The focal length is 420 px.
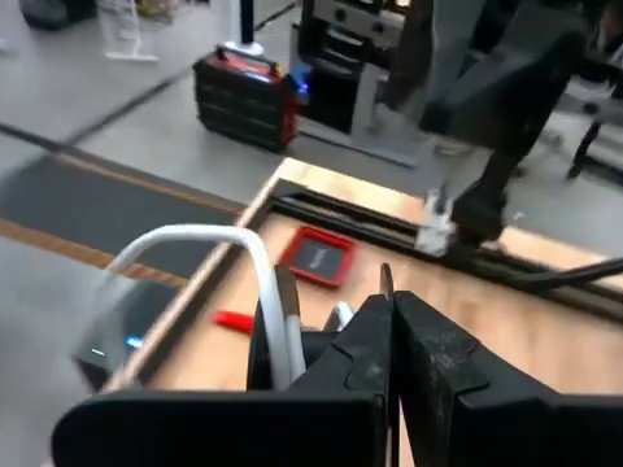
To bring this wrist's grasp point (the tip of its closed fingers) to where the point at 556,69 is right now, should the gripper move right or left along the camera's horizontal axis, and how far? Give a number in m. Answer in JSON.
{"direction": "right", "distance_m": 0.075}

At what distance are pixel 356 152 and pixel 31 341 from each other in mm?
1753

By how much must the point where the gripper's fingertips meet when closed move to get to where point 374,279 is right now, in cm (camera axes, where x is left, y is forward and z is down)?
(-8.9, 61.4, 6.0)

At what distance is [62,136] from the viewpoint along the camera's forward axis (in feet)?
7.487

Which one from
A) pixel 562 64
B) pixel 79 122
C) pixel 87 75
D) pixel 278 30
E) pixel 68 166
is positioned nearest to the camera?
pixel 562 64

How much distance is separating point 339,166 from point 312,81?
0.568 m

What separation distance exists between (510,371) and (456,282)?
715 millimetres

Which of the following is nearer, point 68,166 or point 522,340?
point 522,340

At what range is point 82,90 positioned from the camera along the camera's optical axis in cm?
265.4

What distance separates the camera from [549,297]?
2.345 feet

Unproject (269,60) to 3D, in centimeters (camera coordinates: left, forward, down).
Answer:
(22.0, 228.8, -92.9)

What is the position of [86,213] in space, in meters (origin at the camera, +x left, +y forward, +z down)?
(0.946, 1.876, -0.085)

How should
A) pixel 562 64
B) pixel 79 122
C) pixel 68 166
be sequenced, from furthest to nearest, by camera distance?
pixel 79 122 > pixel 68 166 > pixel 562 64

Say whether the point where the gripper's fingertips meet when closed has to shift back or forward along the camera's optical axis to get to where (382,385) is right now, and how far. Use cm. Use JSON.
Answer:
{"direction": "back", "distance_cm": 4.7}

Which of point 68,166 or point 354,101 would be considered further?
point 354,101

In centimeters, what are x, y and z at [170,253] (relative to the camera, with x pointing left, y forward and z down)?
(55.3, 173.0, 8.0)

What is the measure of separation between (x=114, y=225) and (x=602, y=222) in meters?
2.500

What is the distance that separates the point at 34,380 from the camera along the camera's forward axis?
53.02 inches

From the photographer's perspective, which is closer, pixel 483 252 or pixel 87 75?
pixel 483 252

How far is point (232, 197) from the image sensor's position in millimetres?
2057

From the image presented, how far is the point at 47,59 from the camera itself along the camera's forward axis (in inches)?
113.53

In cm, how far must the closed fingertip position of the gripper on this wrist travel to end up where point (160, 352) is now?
54.7

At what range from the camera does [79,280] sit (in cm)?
162.4

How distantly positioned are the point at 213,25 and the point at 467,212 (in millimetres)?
3679

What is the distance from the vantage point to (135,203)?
1953 millimetres

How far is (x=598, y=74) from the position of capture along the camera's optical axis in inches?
6.56

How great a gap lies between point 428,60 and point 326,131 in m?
2.437
